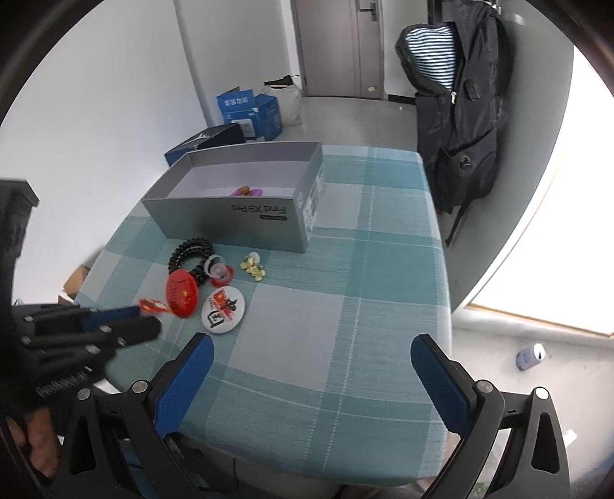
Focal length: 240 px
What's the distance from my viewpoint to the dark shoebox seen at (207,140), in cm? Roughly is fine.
86cm
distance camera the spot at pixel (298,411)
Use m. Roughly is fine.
0.13m
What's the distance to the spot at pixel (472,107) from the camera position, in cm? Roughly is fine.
26cm
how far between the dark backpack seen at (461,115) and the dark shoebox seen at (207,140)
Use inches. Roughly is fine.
38in
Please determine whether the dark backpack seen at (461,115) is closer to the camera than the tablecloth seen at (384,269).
No
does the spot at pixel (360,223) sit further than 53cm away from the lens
No
